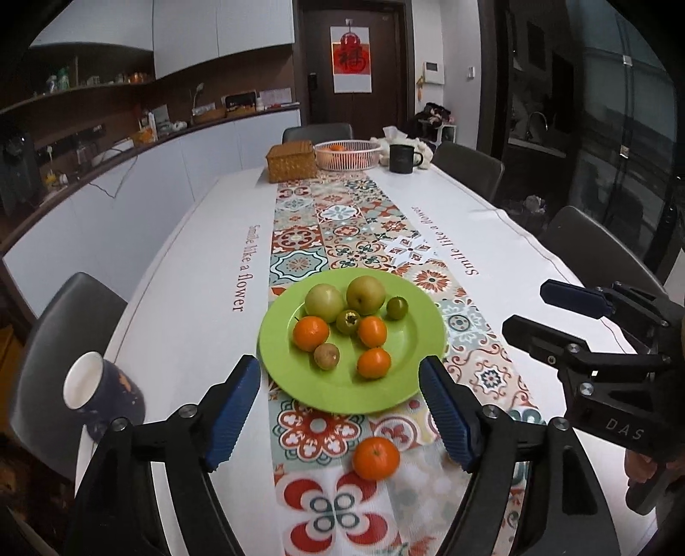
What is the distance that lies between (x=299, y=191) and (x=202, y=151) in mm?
1349

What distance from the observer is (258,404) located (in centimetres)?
24.9

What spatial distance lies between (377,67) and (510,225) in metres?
2.070

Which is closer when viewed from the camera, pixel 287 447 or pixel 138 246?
pixel 287 447

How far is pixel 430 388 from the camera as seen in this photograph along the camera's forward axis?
100 millimetres

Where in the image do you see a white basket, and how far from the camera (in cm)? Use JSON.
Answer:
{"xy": [348, 155], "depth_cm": 78.9}

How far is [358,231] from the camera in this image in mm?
509

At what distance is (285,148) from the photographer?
809 millimetres

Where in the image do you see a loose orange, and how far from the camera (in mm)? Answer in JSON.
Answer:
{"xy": [376, 458], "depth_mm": 177}

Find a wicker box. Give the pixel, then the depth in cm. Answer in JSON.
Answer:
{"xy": [291, 161], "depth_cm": 74.9}

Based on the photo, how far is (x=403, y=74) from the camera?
5.387 ft

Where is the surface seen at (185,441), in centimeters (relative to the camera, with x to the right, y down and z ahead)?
(-4.7, 4.6, 6.0)

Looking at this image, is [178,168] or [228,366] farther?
[178,168]

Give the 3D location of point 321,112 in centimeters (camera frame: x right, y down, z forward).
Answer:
(-15.4, -150.8, 185.8)

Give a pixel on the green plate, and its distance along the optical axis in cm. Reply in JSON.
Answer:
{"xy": [398, 385], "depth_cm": 24.3}

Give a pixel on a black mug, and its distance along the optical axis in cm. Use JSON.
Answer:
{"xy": [403, 158], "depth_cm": 77.3}

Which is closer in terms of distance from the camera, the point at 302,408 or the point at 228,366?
the point at 302,408

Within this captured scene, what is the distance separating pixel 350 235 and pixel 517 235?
38.7 cm

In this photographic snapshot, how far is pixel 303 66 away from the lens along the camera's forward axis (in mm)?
1487

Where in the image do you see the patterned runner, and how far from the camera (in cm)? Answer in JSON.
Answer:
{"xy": [343, 223], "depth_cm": 53.6}

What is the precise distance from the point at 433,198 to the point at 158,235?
1.338 m

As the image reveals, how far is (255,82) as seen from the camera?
1444mm

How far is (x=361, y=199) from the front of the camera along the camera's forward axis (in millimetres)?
635
